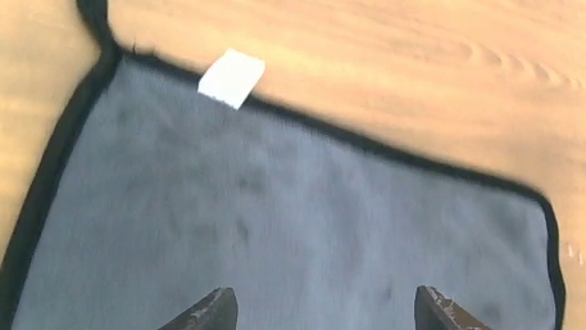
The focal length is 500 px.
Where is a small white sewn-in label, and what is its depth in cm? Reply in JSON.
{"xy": [231, 77], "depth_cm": 25.2}
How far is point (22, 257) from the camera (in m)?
0.203
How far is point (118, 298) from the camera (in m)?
0.215
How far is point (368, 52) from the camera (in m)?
0.288
